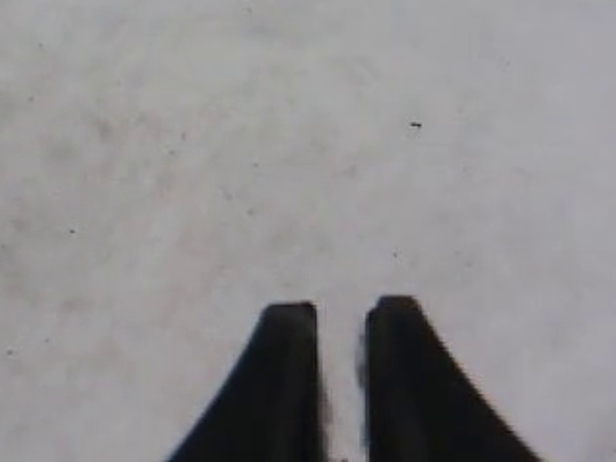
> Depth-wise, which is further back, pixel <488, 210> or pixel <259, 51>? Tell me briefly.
Probably pixel <259, 51>.
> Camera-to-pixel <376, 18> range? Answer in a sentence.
Its depth is about 0.298 m.
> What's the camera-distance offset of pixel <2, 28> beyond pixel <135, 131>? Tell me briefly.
0.045 m more distance.
